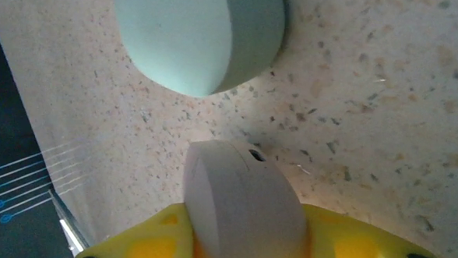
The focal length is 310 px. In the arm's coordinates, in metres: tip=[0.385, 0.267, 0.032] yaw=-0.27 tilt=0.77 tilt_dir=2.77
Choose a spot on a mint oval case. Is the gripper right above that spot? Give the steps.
Mint oval case: pixel (199, 13)
Where the gripper would land: (290, 192)
Error right in the picture ≈ -0.008 m
Error up in the picture ≈ 0.061 m
Picture right, in the arm's axes = (cos(yaw), sin(yaw)) = (cos(-0.27), sin(-0.27)) = (0.964, -0.267)
Picture up, in the arm's axes = (-sin(yaw), cos(yaw)) = (0.267, 0.964)
Move = error right × picture right + error up × picture up = -0.008 × (0.964, -0.267) + 0.061 × (0.267, 0.964) = (0.009, 0.061) m
Target = tip + move = (0.385, 0.267) + (0.009, 0.061) = (0.394, 0.328) m
Distance to move = √(0.009² + 0.061²) = 0.062 m
Lined up (within 0.02 m)? 0.062 ≥ 0.02, so no
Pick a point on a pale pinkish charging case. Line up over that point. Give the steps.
Pale pinkish charging case: pixel (245, 231)
Where the gripper would land: (290, 192)
Error right in the picture ≈ 0.014 m, ignoring height (the point only appears left of the landing spot because of the viewpoint)
Error up in the picture ≈ 0.017 m, ignoring height (the point only appears below the landing spot because of the viewpoint)
Picture right, in the arm's axes = (cos(yaw), sin(yaw)) = (cos(-0.27), sin(-0.27)) = (0.964, -0.267)
Picture up, in the arm's axes = (-sin(yaw), cos(yaw)) = (0.267, 0.964)
Move = error right × picture right + error up × picture up = 0.014 × (0.964, -0.267) + 0.017 × (0.267, 0.964) = (0.018, 0.013) m
Target = tip + move = (0.385, 0.267) + (0.018, 0.013) = (0.403, 0.280) m
Distance to move = √(0.018² + 0.013²) = 0.022 m
Lined up to begin with (within 0.02 m)? 0.022 ≥ 0.02, so no
